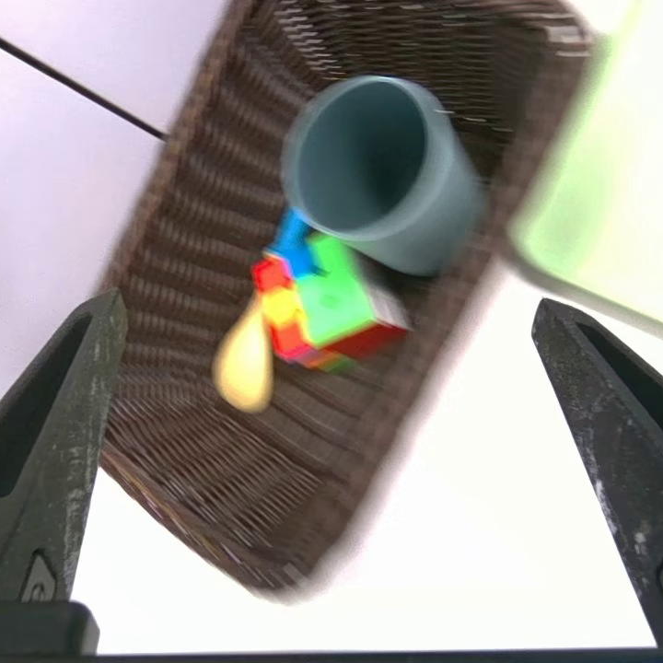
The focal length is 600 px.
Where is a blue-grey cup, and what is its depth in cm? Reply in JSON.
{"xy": [384, 187], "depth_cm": 34.5}
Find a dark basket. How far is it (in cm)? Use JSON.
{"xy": [249, 480], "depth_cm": 34.5}
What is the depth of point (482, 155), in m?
0.342
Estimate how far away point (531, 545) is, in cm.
30.9
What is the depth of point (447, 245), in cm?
29.7
